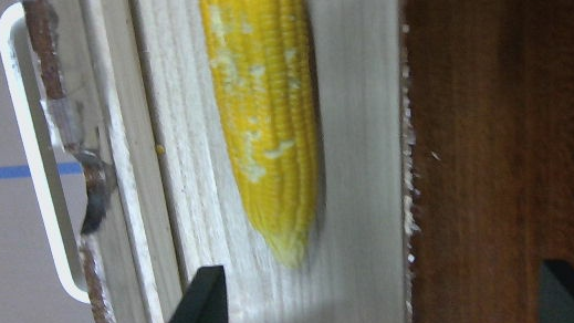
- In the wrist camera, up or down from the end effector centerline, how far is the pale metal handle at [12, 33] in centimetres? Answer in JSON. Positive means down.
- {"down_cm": -7.5}
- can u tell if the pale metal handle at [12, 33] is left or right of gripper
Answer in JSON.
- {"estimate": "left"}
